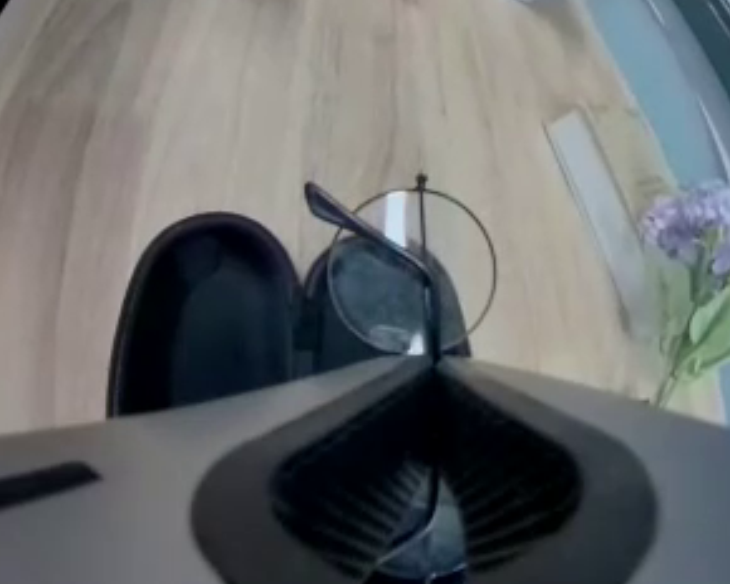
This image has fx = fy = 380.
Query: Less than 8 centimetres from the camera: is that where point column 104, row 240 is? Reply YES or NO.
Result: NO
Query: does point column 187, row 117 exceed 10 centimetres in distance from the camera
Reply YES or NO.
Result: YES
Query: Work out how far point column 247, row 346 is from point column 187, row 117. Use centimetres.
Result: Roughly 11.9 centimetres in a straight line.
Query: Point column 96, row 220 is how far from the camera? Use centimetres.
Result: It's 15.9 centimetres away.
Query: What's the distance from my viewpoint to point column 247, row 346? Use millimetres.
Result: It's 172 millimetres away.
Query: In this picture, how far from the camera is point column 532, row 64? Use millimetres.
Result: 323 millimetres, roughly.
